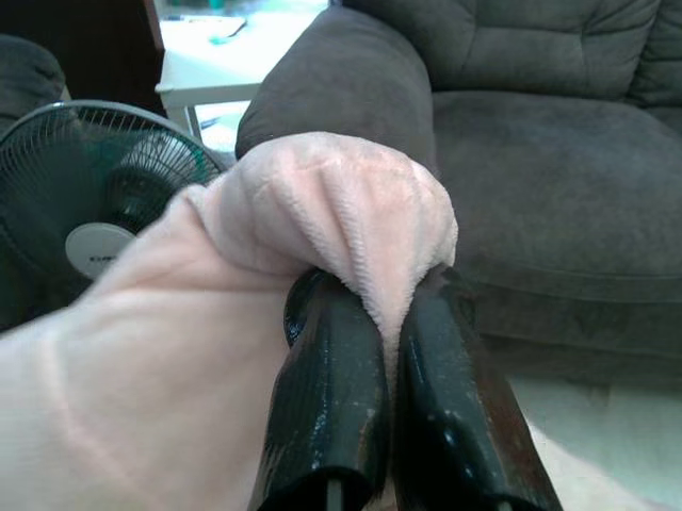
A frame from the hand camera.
Tell me the distance from the viewpoint to point column 623, row 293.
0.605 m
0.036 m: is the pink fabric at pixel column 352, row 218 farther than that from the camera? (Y/N)
Y
distance the pink fabric at pixel column 352, row 218 and point column 549, row 278
0.603 m
